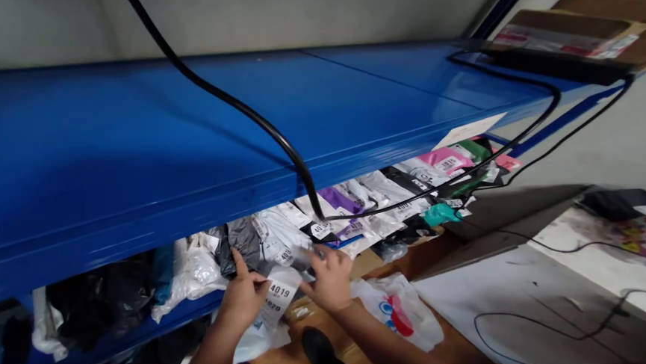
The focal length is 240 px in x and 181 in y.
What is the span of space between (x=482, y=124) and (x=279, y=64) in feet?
1.018

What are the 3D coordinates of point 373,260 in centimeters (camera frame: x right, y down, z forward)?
(19.9, 45.4, 118.3)

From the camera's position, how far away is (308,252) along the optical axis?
0.493m

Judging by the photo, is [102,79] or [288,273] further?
[288,273]

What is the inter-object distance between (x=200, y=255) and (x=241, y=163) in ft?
1.260

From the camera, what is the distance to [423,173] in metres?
0.773

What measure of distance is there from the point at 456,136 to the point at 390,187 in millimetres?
379

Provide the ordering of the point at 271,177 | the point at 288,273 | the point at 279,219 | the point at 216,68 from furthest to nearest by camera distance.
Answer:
the point at 279,219
the point at 288,273
the point at 216,68
the point at 271,177

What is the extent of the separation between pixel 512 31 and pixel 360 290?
1.464 meters

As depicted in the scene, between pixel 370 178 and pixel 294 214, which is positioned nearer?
pixel 294 214

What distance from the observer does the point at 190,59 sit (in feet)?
1.157

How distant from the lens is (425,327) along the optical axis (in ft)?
4.839

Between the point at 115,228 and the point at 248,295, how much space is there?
33.9 centimetres

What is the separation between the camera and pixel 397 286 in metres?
1.541

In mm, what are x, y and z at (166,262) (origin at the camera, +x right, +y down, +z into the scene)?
(-298, 208, 403)

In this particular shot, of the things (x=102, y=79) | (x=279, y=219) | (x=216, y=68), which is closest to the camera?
(x=102, y=79)

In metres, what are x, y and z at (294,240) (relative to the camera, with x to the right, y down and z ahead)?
(-0.064, 0.165, 0.517)

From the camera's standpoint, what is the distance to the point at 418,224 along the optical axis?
974mm

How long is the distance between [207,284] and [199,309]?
96mm

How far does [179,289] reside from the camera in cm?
39.4

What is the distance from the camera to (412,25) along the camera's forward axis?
704mm

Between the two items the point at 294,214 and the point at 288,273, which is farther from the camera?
the point at 294,214

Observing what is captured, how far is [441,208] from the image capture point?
1076 millimetres
